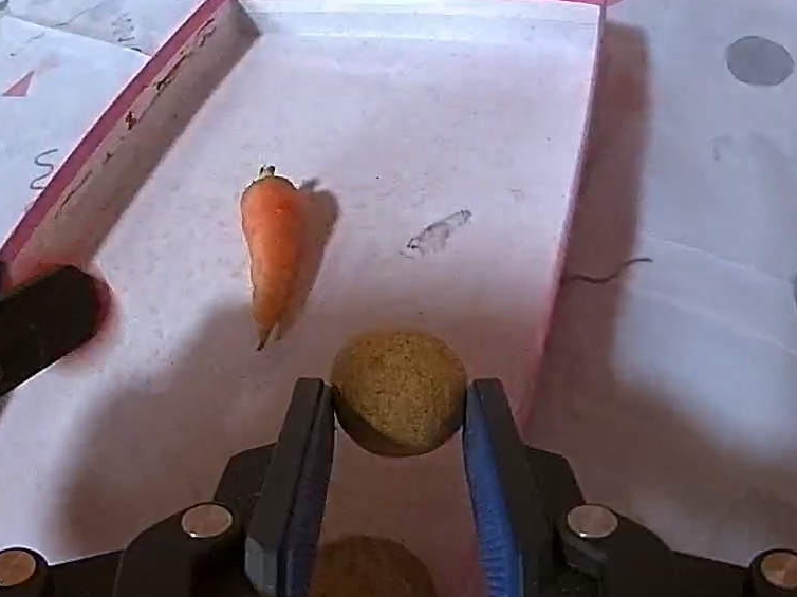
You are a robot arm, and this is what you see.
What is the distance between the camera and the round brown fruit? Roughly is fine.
4in.
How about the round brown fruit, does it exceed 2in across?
No.
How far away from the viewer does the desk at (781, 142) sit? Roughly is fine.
8in.
